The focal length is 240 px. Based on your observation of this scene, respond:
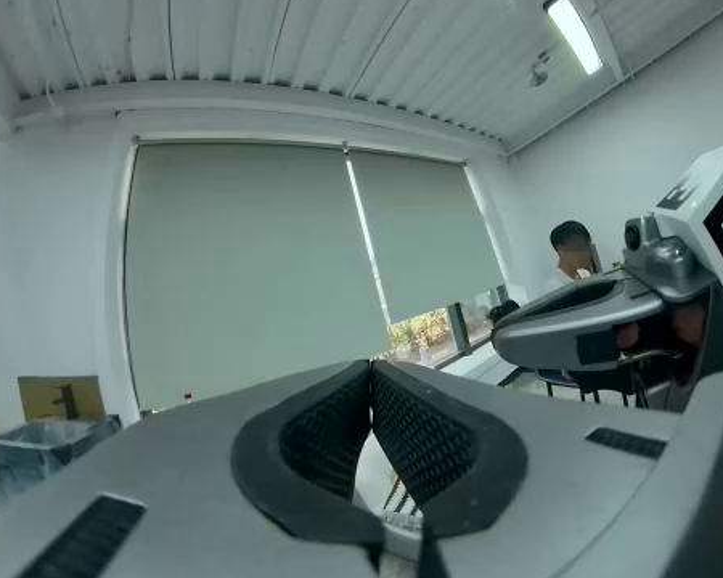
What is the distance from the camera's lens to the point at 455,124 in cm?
259.1

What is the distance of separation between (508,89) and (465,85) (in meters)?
0.658

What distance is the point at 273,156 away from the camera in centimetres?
180.4

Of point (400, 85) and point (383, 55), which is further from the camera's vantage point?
point (400, 85)

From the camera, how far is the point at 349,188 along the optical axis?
207.9 centimetres

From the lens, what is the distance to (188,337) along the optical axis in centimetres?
140.4

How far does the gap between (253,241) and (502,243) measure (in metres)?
2.909

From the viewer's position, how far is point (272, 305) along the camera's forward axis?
1.664m

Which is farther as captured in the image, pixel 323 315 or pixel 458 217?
pixel 458 217

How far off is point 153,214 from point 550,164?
4.902m

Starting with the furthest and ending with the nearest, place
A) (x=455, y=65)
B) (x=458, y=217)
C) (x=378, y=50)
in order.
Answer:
(x=458, y=217) → (x=455, y=65) → (x=378, y=50)

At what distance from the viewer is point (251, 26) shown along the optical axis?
0.965m

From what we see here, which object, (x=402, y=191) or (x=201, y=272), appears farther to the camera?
(x=402, y=191)

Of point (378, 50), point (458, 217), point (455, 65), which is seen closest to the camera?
point (378, 50)

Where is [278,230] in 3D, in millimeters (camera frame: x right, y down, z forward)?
(-633, -431, 1751)

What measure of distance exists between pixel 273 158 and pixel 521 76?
113.75 inches

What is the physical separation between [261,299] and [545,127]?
4409 mm

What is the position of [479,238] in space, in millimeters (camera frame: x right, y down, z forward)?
(1494, -602, 2816)

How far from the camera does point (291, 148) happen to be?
6.177 feet

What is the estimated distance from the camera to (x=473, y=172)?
9.690 ft

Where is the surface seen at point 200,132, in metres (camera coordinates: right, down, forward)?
(-1.303, -1.173, 1.450)

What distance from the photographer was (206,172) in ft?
5.068

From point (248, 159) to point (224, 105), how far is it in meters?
0.493
